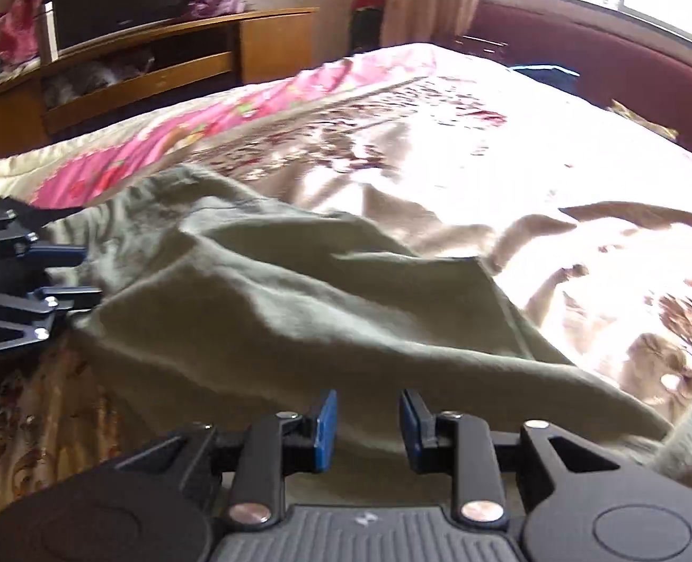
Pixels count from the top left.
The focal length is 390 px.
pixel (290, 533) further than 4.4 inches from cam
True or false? False.
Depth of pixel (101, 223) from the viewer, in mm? 286 millimeters.
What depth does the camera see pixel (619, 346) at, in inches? 9.1 inches.
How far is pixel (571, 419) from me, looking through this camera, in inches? 6.7 inches.
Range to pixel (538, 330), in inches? 8.8 inches.
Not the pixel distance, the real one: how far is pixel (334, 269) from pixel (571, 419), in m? 0.165 meters.
